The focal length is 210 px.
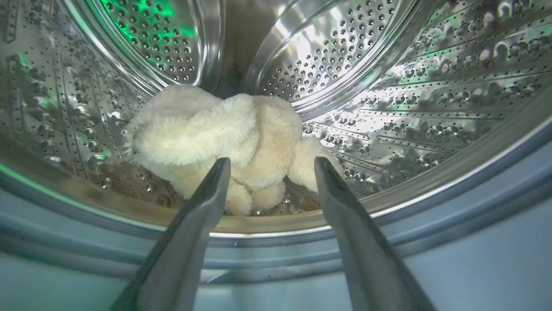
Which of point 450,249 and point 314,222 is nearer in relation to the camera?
point 450,249

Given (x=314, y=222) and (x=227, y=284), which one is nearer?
(x=227, y=284)

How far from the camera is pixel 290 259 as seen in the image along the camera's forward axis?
15.2 centimetres

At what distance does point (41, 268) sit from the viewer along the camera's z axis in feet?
0.276

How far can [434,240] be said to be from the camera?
134mm

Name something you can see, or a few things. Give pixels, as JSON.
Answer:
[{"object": "plush laundry", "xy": [220, 142]}]

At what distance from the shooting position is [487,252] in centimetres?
11.4

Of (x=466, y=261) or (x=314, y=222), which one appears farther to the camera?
(x=314, y=222)

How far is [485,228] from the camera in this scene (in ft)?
0.393

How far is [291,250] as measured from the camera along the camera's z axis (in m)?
0.156

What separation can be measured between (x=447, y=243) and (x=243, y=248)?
5.32 inches

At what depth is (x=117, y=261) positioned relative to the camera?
0.365 feet

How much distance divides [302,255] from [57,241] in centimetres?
14.1

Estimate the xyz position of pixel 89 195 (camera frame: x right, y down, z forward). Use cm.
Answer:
(-10.4, 2.6, 11.7)

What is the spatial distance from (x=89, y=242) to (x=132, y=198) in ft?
0.121

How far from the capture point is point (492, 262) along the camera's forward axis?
0.111 metres

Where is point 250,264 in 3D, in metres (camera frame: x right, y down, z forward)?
(-0.015, 0.081, 0.147)
